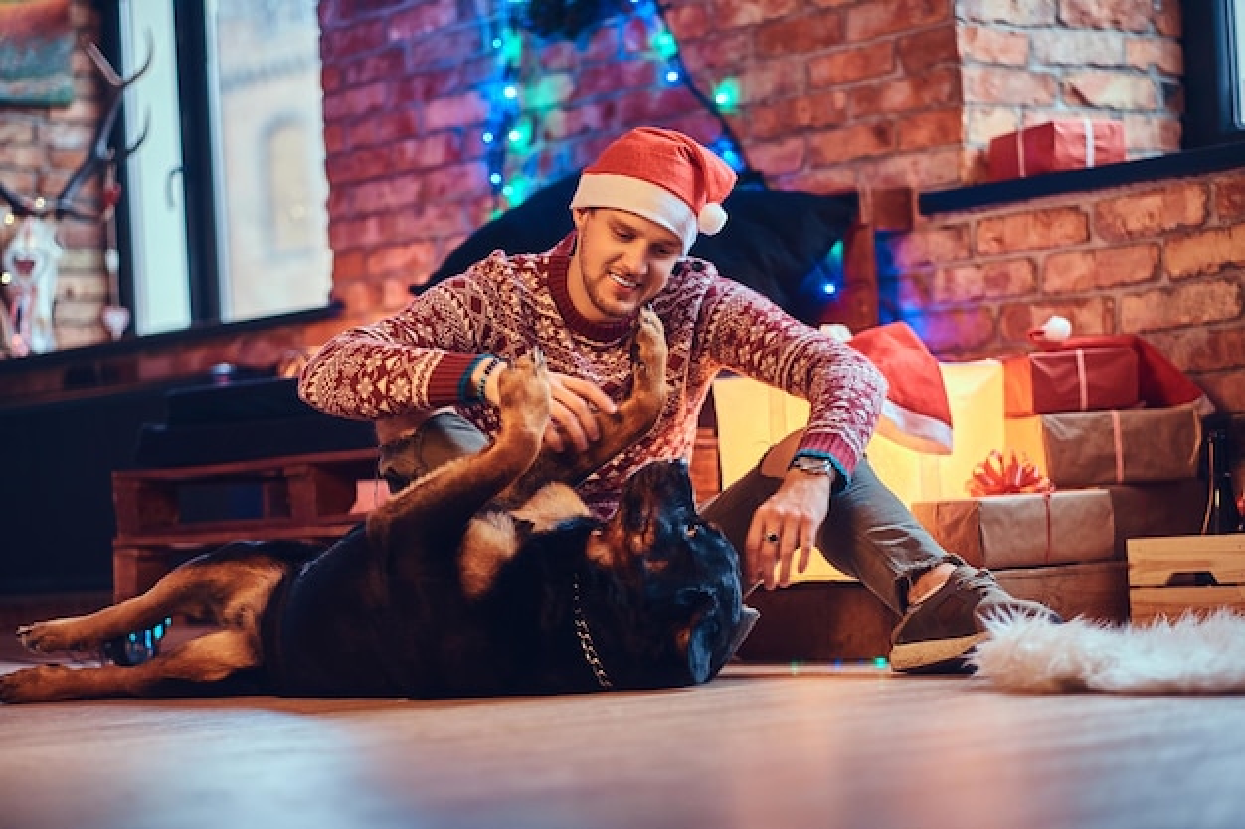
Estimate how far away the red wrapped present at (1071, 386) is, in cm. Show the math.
Edge pixels: (1003, 386), (1138, 375)
Actual span ≈ 25.9 cm
Apparent span = √((1138 - 1003)² + (386 - 375)²) = 135 px
Focal length ≈ 1870 px
Depth = focal length × actual span / apparent span = 1870 × 25.9 / 135 = 358.8 cm
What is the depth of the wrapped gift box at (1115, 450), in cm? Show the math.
Edge pixels: (1004, 450), (1202, 434)
Actual span ≈ 37.5 cm
Apparent span = √((1202 - 1004)² + (450 - 434)²) = 199 px
Depth = focal length × actual span / apparent span = 1870 × 37.5 / 199 = 352.4 cm
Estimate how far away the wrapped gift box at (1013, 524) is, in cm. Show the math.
Edge pixels: (917, 519), (1112, 503)
Actual span ≈ 33.5 cm
Apparent span = √((1112 - 917)² + (519 - 503)²) = 196 px
Depth = focal length × actual span / apparent span = 1870 × 33.5 / 196 = 319.6 cm
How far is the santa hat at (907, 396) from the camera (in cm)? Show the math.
Edge pixels: (892, 322), (935, 455)
Actual span ≈ 25.1 cm
Apparent span = √((935 - 892)² + (455 - 322)²) = 140 px
Depth = focal length × actual span / apparent span = 1870 × 25.1 / 140 = 335.3 cm
